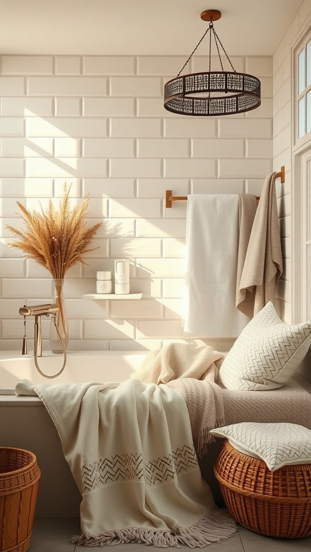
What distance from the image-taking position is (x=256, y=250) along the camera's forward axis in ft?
10.9

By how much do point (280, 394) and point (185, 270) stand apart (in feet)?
4.19

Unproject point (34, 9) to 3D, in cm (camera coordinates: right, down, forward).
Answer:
(-63, -140, 292)

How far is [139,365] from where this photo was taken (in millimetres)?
3416

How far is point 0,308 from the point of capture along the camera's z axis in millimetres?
3652

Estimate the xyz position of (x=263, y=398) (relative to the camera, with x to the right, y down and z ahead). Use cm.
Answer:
(48, 55, 250)

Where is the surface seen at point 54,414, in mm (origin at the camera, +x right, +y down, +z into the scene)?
(-421, 581, 2336)

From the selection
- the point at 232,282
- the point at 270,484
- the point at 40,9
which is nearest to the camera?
the point at 270,484

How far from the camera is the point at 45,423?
2402 millimetres

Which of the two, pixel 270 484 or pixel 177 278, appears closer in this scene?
pixel 270 484

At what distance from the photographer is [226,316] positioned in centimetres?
354

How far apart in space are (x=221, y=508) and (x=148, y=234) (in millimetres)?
1769

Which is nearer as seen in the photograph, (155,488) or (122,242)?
(155,488)

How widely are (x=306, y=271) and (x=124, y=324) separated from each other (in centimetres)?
124

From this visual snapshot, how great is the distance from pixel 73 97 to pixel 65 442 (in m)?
2.24

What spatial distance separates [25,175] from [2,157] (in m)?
0.18

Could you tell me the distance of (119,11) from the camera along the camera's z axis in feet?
9.61

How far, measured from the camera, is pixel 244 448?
2.19 meters

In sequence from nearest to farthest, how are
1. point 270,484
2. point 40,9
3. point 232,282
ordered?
point 270,484 < point 40,9 < point 232,282

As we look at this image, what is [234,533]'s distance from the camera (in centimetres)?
226

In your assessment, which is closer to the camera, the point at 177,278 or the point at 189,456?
the point at 189,456

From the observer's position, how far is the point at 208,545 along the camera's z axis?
7.14 feet

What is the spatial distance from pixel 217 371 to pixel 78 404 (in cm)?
93
